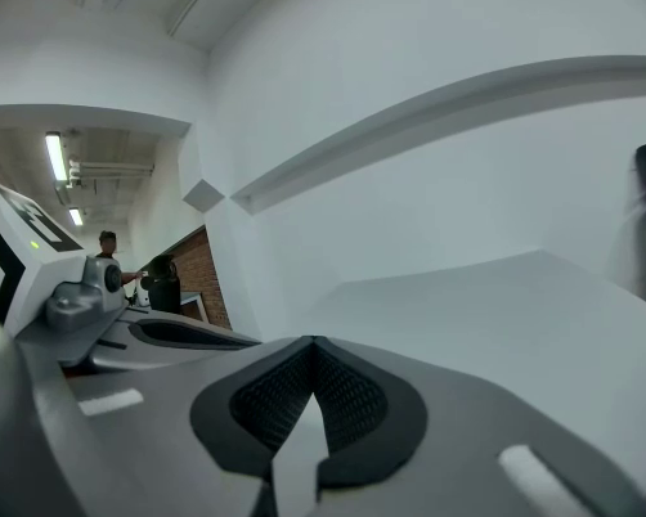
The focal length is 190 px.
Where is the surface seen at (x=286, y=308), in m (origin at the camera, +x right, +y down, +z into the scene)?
(-0.273, 0.373, 1.426)

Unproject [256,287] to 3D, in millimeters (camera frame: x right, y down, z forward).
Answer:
(-479, 214, 1364)

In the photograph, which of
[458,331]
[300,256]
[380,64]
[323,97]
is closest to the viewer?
[458,331]

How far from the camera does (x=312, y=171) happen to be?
3.522ft

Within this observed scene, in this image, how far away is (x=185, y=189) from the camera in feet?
4.209

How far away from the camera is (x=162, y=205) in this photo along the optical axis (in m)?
2.226

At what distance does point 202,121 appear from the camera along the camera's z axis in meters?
1.129

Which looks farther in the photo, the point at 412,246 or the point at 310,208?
the point at 310,208

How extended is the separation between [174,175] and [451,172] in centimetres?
272.2

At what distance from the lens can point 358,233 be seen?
1013 mm

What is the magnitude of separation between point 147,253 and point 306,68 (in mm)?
4373

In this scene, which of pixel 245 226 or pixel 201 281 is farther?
pixel 201 281

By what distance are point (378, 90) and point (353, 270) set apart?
901 millimetres

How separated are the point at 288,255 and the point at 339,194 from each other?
535 mm

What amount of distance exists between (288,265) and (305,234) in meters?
0.267

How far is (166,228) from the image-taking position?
2254mm

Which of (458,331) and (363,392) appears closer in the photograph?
(363,392)

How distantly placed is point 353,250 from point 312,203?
1.215 feet

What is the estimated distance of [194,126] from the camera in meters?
1.105

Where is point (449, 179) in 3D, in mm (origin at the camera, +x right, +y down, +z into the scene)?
(563, -341, 726)

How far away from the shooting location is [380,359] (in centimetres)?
8.0

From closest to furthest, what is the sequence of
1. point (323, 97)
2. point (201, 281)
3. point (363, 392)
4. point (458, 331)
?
1. point (363, 392)
2. point (458, 331)
3. point (323, 97)
4. point (201, 281)

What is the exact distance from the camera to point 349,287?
992mm
